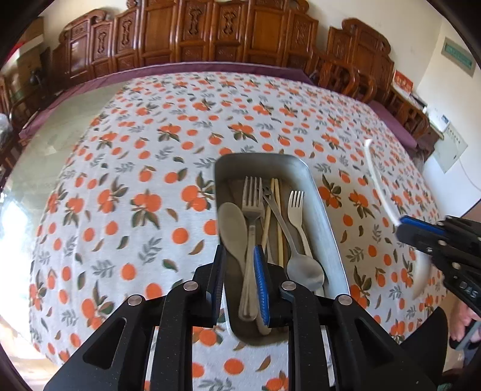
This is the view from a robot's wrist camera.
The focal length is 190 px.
Horizontally in the photo, is the path from the pale spoon at (231, 223) to the metal spoon at (304, 268) to the right or to the left?
right
Reply with right or left: which side of the pale spoon at (231, 223) is the grey metal tray at (323, 210) on in the image?
right
If the robot picked up the white fork at (296, 207), which way would it have to carry it in the image to reach the metal spoon at (304, 268), down or up?
down
If the fingers spread to 1 cm, is the pale spoon at (231, 223) narrow enough for them? Return a boolean.
False
